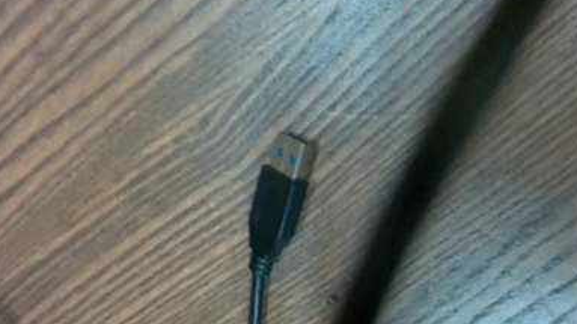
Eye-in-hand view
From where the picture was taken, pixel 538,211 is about 0.147 m away.
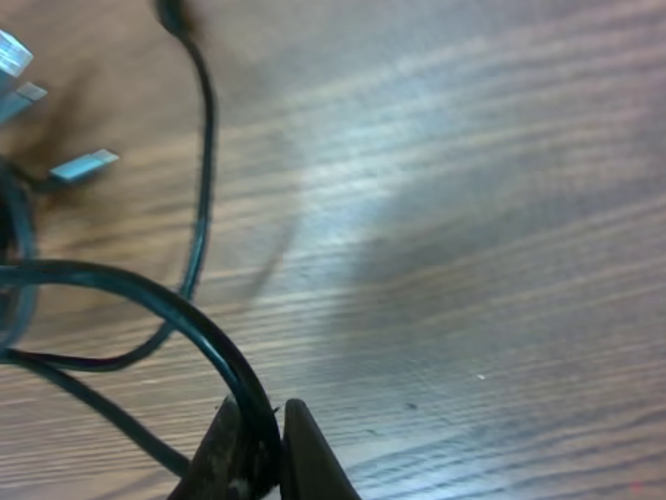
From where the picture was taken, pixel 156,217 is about 0.231 m away.
